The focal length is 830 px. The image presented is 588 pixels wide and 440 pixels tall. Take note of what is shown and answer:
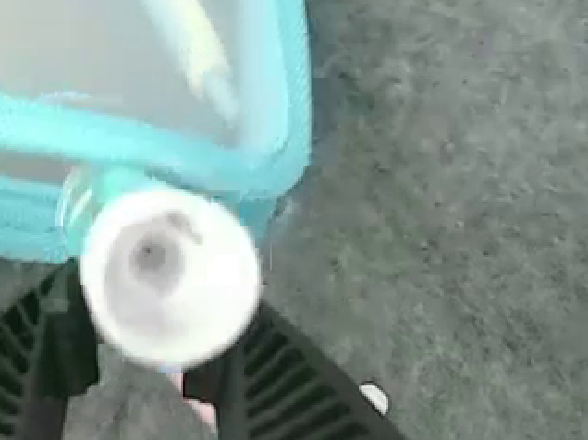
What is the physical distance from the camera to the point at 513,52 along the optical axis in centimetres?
28.5

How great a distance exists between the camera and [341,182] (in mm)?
268

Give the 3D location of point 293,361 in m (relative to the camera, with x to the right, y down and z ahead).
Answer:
(0.000, 0.019, 0.112)

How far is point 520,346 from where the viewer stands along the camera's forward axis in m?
0.272

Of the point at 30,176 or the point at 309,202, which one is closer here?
the point at 30,176

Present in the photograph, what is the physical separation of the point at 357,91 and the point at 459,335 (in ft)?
0.272

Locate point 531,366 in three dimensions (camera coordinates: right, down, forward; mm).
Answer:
(73, 45, 272)

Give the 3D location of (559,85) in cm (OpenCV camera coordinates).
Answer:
(8.7, -4.5, 28.7)

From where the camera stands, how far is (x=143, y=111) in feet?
0.612

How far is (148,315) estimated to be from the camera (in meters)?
0.107

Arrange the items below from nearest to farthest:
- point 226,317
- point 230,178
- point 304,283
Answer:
point 226,317
point 230,178
point 304,283

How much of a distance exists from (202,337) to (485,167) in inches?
7.38

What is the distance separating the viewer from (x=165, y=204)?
4.18 inches

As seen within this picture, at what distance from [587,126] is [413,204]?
0.065 meters

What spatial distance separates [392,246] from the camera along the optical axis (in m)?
0.268

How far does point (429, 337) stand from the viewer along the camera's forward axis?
0.875 ft

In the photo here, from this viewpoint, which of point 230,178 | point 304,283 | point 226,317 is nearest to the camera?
point 226,317

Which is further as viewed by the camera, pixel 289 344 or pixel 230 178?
pixel 230 178

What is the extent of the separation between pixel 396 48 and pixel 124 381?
13.7cm

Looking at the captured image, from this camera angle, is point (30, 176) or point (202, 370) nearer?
point (202, 370)

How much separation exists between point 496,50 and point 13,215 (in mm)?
175

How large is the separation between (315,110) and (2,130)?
0.134 meters

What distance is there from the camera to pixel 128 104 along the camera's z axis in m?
0.186
